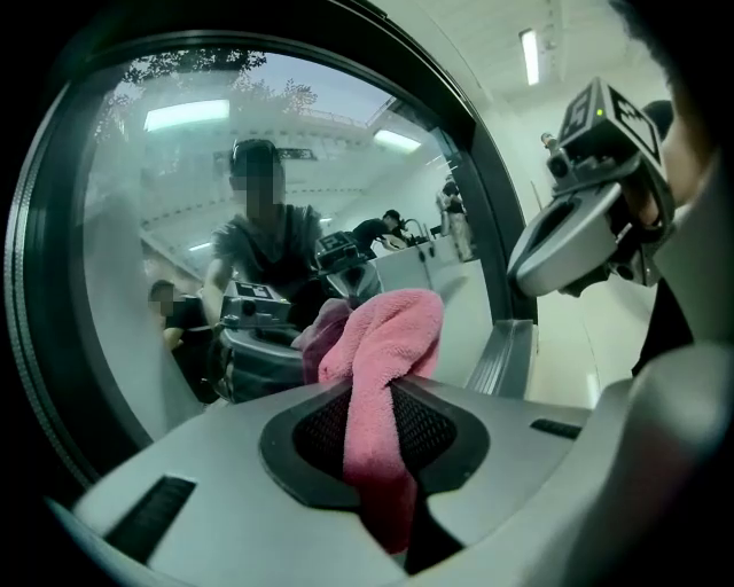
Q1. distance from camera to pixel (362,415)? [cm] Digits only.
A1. 9.0

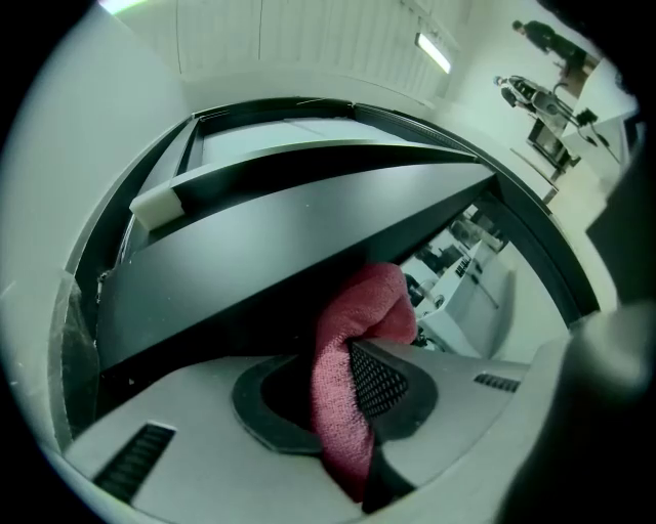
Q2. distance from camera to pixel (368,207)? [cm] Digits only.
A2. 8.2

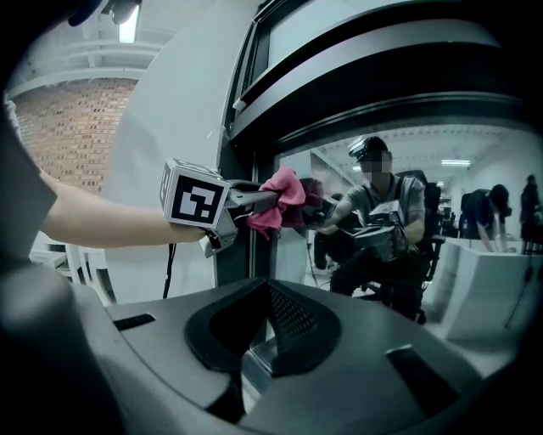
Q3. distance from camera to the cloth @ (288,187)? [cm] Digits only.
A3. 22.2

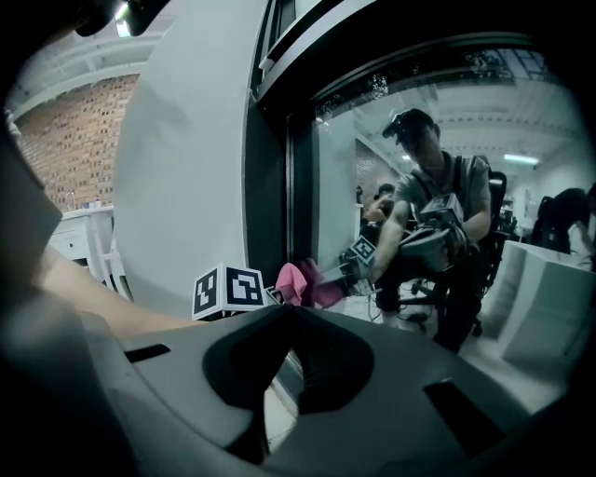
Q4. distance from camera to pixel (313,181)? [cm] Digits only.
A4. 36.0

